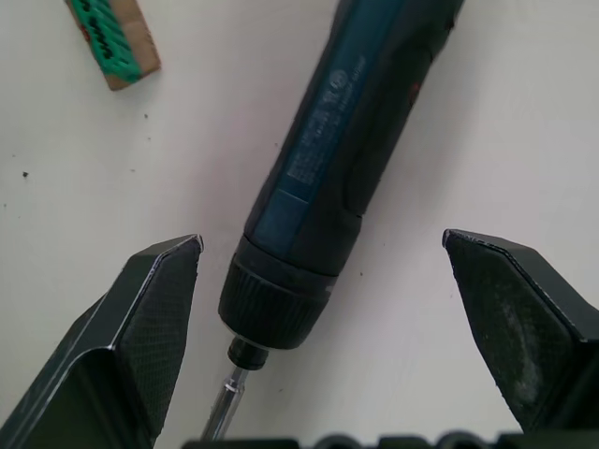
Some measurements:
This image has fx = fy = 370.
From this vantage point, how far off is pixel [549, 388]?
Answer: Around 64 millimeters.
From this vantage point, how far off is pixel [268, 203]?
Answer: Around 113 millimeters.
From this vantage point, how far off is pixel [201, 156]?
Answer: Around 153 millimeters.
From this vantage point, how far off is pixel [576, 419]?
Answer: Around 61 millimeters.
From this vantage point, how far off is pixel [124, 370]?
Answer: Around 60 millimeters.
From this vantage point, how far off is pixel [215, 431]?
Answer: Around 130 millimeters.
